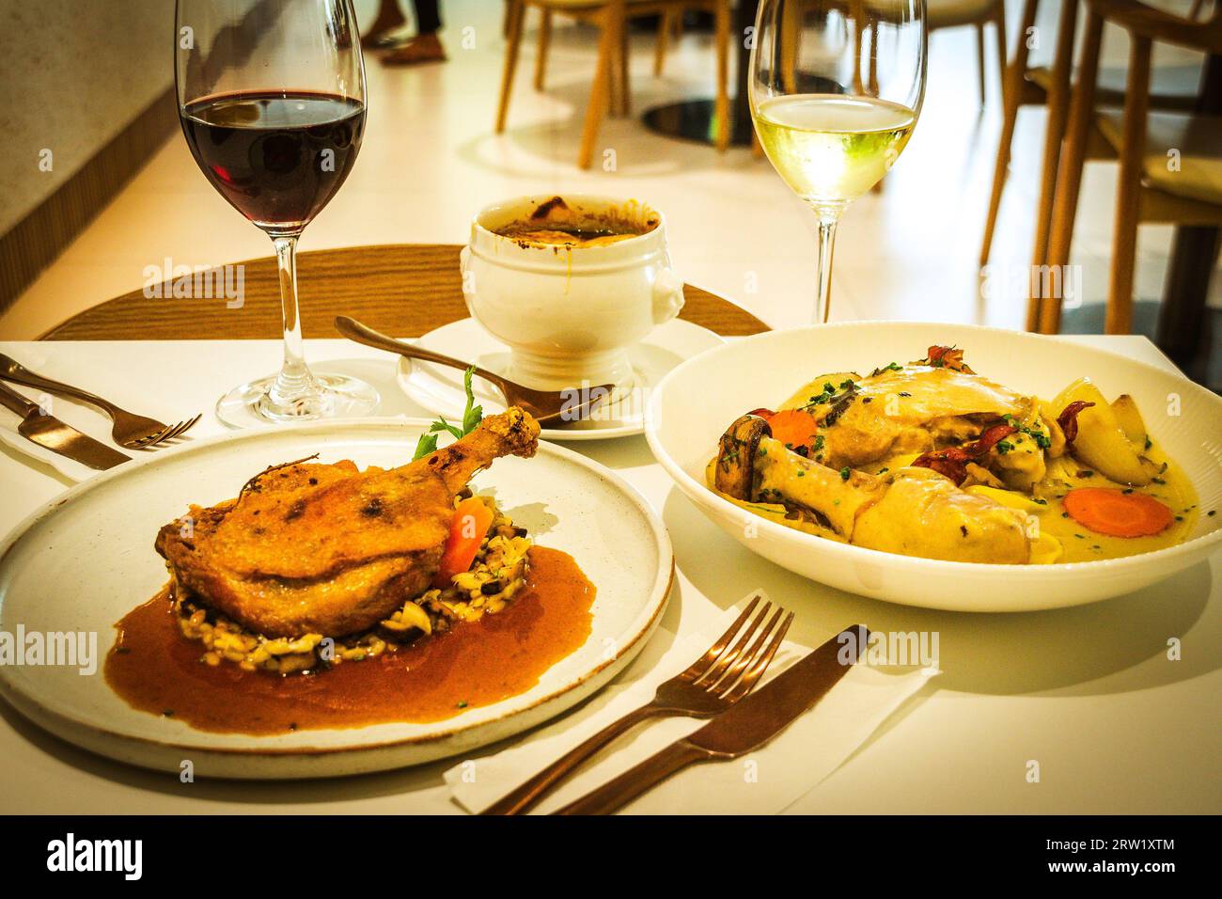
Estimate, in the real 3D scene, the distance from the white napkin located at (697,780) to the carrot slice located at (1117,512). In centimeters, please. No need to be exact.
23 centimeters
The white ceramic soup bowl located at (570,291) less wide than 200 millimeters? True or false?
True
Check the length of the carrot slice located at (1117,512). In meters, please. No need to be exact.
0.05 meters
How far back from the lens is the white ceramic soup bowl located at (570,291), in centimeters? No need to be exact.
84 centimeters
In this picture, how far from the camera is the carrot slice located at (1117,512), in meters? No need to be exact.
0.70 meters
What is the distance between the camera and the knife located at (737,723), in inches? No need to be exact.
24 inches
